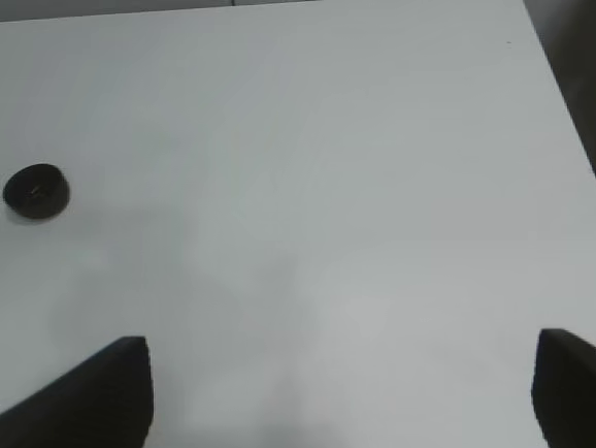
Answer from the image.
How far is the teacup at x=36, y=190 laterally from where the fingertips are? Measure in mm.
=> left: 228 mm
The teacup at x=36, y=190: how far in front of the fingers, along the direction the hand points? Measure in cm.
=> 30.4 cm
